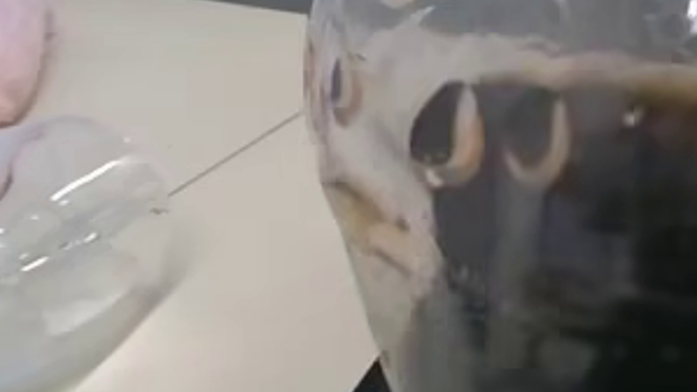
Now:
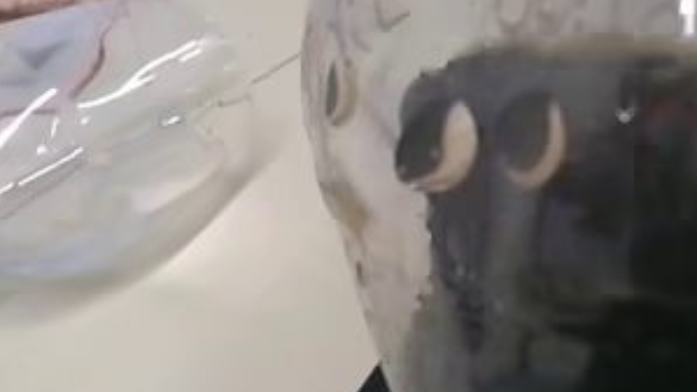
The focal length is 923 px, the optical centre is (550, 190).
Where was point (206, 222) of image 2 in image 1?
[120, 341]
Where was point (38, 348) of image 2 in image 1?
out of view
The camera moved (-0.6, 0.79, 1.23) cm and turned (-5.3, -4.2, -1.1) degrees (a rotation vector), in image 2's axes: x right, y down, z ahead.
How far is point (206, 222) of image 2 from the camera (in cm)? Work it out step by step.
Same point in image 1: (120, 341)
Lens distortion: small
With the camera's turn undone = (120, 341) rotated by (5.3, 4.2, 1.1) degrees = (202, 244)
Shift in y = 244 - 222 = 22 px
Pixels from centre = 244 - 190 = 54 px
Depth = (focal length * move down - pixels from centre * move ahead) / shift = (923 * 0.79 - 54 * 1.23) / 22 = (729.17 - 66.42) / 22 = 662.75 / 22 = 30.1 cm
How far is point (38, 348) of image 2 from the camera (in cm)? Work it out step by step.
Same point in image 1: out of view, so can't triangulate
Depth by eye: about 24.6 cm
